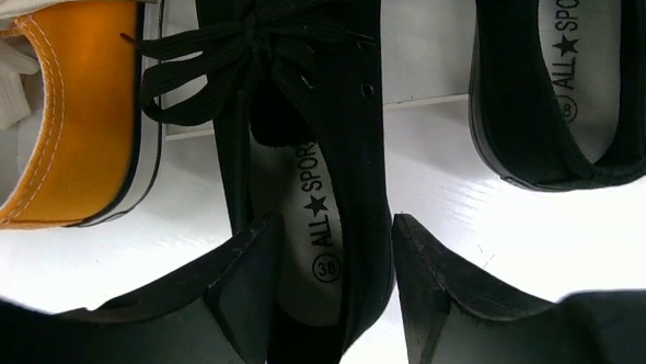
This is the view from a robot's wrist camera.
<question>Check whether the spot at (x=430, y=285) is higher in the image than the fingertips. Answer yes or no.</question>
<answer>no</answer>
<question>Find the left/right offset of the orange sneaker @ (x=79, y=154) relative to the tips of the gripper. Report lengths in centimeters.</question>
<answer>10.2 centimeters left</answer>
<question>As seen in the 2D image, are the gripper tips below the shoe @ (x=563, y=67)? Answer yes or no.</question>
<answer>yes</answer>
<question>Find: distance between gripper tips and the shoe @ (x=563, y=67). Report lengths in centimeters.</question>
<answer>~12.0 centimeters</answer>
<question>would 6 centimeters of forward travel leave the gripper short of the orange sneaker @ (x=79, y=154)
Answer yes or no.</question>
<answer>no</answer>
